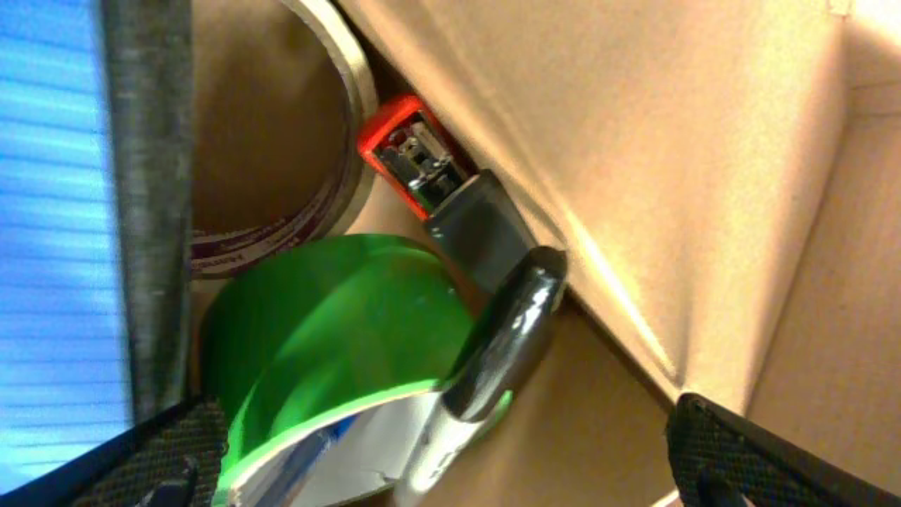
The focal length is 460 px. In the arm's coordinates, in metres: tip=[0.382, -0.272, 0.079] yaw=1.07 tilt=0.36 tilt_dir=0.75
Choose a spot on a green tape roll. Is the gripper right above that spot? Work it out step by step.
Green tape roll: at (335, 328)
Spot straight below the gripper: (422, 357)
Offset right in the picture: about -0.018 m
Offset up in the picture: about 0.004 m
Picture right, in the arm's axes = (cos(yaw), sin(yaw)) = (cos(1.07), sin(1.07)) = (0.480, 0.877)
Picture up, in the arm's axes = (-sin(yaw), cos(yaw)) = (-0.877, 0.480)
Move = offset right * picture right + offset up * picture up = -0.018 * (0.480, 0.877) + 0.004 * (-0.877, 0.480) = (-0.012, -0.014) m
Goal = tip + move = (0.382, -0.272) + (-0.012, -0.014) = (0.370, -0.286) m
Length of the move = sqrt((-0.012)^2 + (-0.014)^2) = 0.018 m
Lined up (within 0.02 m)? 0.018 < 0.02, so yes
